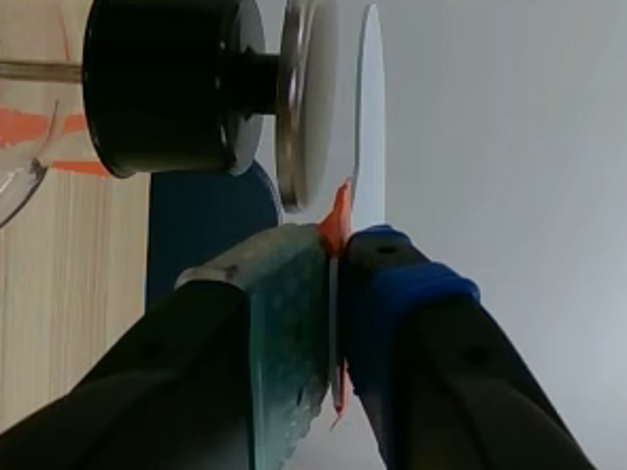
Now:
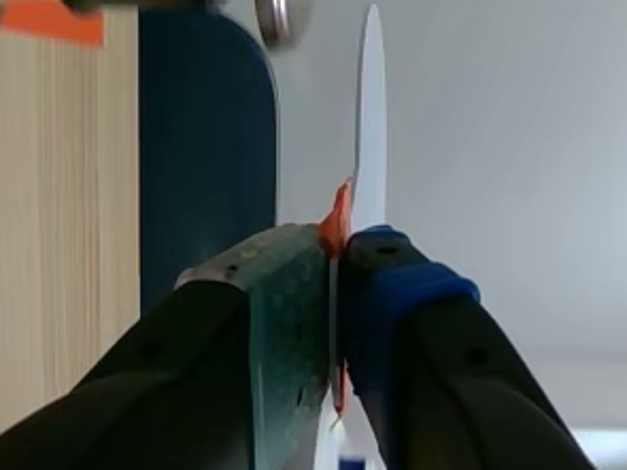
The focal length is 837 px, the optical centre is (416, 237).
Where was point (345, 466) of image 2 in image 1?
out of view
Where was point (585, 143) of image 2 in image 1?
[581, 263]
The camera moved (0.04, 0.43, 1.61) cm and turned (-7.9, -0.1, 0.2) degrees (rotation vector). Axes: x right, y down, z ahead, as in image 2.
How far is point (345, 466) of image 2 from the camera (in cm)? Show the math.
In image 1: out of view, so can't triangulate
Depth by eye ≈ 251.9 cm
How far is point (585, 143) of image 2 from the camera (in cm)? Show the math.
In image 1: (581, 263)
Lens distortion: small
With the camera's turn undone = (581, 263) rotated by (7.9, 0.1, -0.2) degrees = (583, 147)
Shift in y = 147 - 143 = 4 px, too small to triangulate
Depth by eye ≈ 157.0 cm
